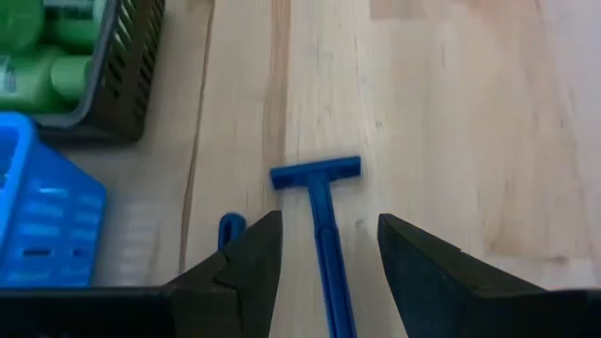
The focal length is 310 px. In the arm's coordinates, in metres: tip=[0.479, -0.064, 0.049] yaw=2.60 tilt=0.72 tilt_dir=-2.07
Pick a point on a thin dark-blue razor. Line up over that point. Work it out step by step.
Thin dark-blue razor: pixel (324, 236)
Where the gripper would land: (329, 234)
Gap right in the image ≈ -0.002 m
Gap up in the image ≈ -0.001 m
Image right, in the arm's axes = (cos(yaw), sin(yaw)) = (cos(2.60), sin(2.60)) = (-0.857, 0.516)
Image up, in the arm's axes = (-sin(yaw), cos(yaw)) = (-0.516, -0.857)
Move = gap right · image right + gap up · image up = -0.002 · (-0.857, 0.516) + (-0.001) · (-0.516, -0.857) = (0.002, 0.000) m
Target = tip + move = (0.479, -0.064) + (0.002, 0.000) = (0.481, -0.064) m
Length of the move = √(0.002² + 0.000²) = 0.002 m
Lined up already (within 0.02 m)? 0.002 < 0.02, so yes
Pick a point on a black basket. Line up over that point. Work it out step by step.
Black basket: pixel (132, 66)
Where the gripper would land: (329, 234)
Gap right in the image ≈ -0.086 m
Gap up in the image ≈ 0.072 m
Image right, in the arm's axes = (cos(yaw), sin(yaw)) = (cos(2.60), sin(2.60)) = (-0.857, 0.516)
Image up, in the arm's axes = (-sin(yaw), cos(yaw)) = (-0.516, -0.857)
Move = gap right · image right + gap up · image up = -0.086 · (-0.857, 0.516) + 0.072 · (-0.516, -0.857) = (0.037, -0.106) m
Target = tip + move = (0.479, -0.064) + (0.037, -0.106) = (0.516, -0.170) m
Length of the move = √(0.037² + (-0.106)²) = 0.112 m
Lined up already (within 0.02 m)? 0.112 ≥ 0.02, so no
